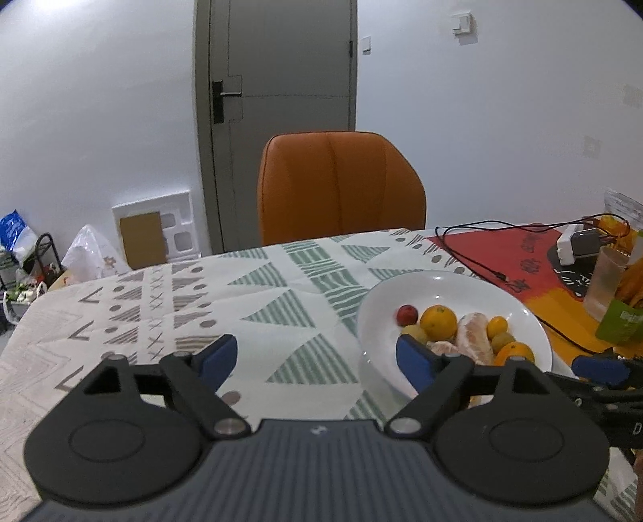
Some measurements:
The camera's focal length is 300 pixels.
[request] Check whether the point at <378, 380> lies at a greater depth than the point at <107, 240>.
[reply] no
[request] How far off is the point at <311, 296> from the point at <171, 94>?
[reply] approx. 1414 millimetres
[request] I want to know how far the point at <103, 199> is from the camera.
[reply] approx. 1268 millimetres
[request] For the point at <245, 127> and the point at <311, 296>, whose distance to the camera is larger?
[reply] the point at <245, 127>
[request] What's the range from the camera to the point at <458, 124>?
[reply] approx. 906 millimetres
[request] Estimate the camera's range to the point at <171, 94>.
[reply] approx. 1174 millimetres
